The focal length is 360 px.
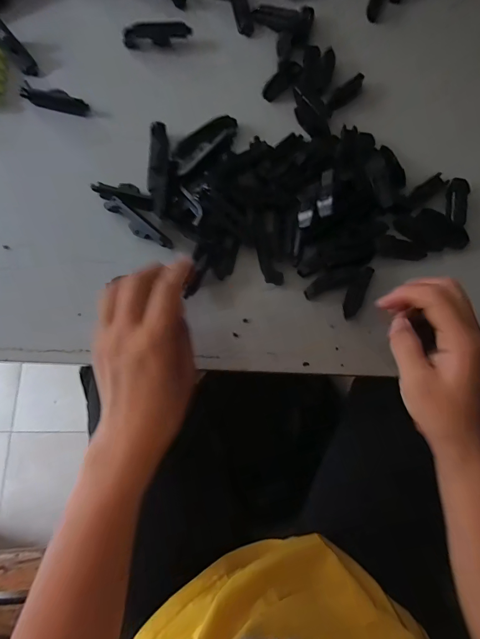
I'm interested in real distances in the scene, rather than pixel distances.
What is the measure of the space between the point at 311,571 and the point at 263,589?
50mm

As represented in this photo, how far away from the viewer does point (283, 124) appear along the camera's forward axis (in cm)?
37.3

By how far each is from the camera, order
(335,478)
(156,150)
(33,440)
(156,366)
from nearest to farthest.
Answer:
(156,366)
(156,150)
(335,478)
(33,440)

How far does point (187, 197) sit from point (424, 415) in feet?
0.865

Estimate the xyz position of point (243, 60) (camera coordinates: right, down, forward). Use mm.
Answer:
(4, -287, 395)

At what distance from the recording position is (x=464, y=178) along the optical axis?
1.172 feet

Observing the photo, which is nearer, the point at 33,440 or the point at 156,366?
the point at 156,366

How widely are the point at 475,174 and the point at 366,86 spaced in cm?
15.1

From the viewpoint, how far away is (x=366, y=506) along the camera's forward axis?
42.2cm

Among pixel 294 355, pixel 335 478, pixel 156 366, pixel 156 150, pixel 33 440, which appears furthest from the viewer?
pixel 33 440

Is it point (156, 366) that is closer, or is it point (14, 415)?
point (156, 366)

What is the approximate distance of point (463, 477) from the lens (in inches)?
9.58

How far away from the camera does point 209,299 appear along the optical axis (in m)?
0.335

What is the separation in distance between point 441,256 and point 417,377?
0.504 ft

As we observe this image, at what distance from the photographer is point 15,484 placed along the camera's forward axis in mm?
811

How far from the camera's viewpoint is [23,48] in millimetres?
384

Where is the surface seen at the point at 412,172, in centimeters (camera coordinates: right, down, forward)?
(17.3, -14.8, 35.8)

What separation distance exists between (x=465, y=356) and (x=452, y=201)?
19.1cm

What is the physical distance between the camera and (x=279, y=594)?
0.345 meters

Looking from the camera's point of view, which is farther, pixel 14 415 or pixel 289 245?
pixel 14 415

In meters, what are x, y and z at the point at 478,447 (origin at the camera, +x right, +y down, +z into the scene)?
(0.161, 0.087, 0.240)

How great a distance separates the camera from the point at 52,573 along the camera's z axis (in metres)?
0.232

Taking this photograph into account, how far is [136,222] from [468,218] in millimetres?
320
